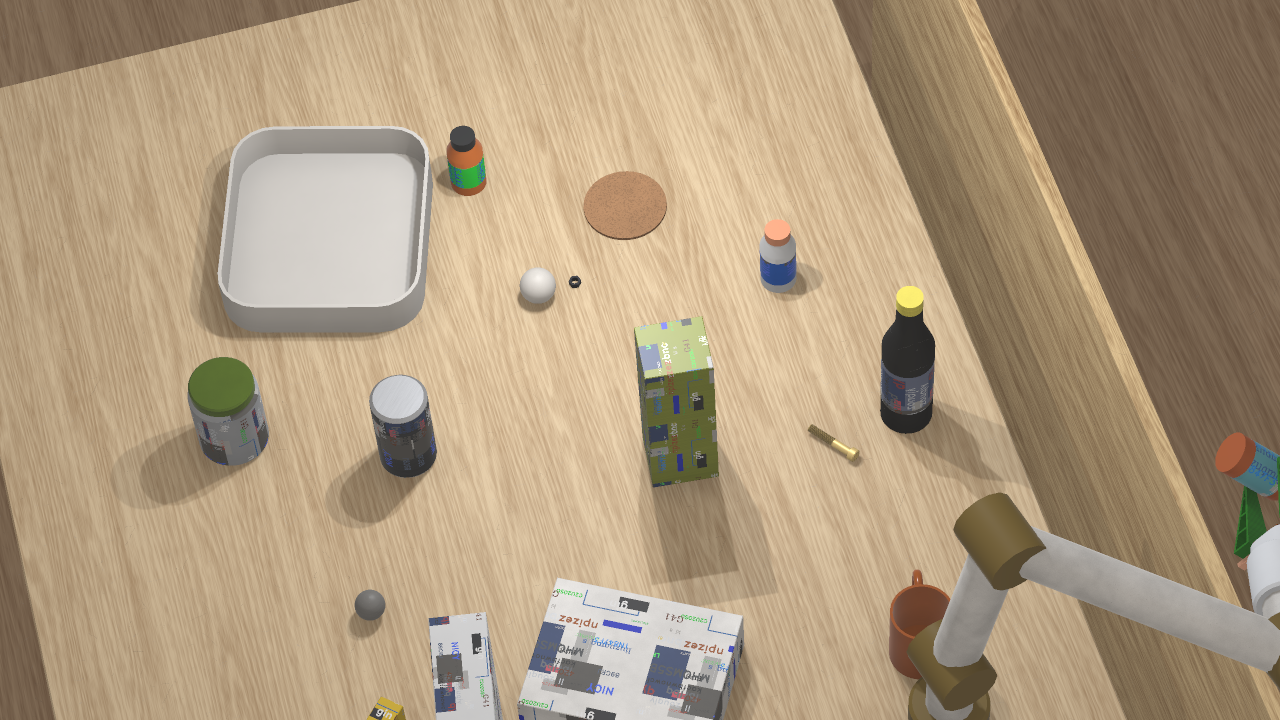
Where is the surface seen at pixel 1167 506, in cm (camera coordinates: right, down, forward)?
(58.4, 16.2, 394.3)

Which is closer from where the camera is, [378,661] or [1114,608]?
[1114,608]

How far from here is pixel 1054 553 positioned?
11.815 ft

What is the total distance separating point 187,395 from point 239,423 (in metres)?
0.069

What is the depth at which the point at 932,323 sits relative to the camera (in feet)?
13.697

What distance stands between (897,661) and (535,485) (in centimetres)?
47.5

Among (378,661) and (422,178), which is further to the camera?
(422,178)

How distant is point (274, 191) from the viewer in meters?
4.322

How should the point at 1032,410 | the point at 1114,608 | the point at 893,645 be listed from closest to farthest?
the point at 1114,608 < the point at 893,645 < the point at 1032,410

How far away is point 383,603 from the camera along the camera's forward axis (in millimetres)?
3967

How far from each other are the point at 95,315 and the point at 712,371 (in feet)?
2.647

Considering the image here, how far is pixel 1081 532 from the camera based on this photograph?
4384 mm

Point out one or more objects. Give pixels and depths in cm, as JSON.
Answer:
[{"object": "bottle", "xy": [778, 257], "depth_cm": 415.1}, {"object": "jar", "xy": [227, 411], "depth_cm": 401.4}]

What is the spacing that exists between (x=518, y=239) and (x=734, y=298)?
27.4 cm

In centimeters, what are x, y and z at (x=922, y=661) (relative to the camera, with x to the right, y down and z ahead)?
(29.9, 31.9, 377.0)

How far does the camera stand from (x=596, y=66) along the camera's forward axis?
14.478 feet

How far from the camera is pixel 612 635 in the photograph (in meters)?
3.884

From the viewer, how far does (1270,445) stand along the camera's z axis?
500.9 centimetres
